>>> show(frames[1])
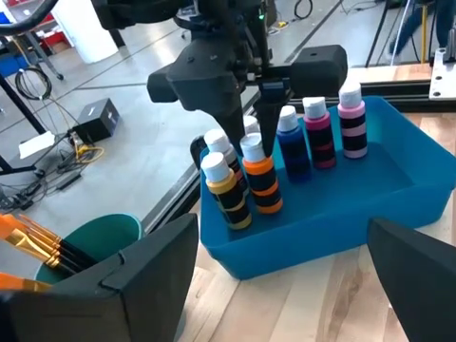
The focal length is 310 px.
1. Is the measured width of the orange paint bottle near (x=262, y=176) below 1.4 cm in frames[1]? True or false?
False.
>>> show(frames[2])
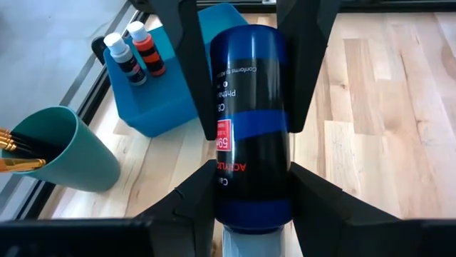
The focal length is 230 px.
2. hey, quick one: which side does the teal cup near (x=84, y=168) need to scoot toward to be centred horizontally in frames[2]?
right
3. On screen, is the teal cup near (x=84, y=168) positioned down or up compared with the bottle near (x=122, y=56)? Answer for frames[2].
down
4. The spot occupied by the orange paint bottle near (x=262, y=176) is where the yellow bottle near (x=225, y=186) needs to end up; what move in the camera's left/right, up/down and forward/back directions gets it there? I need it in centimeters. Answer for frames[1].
right: 4.1, then up: 1.1, then forward: 0.4
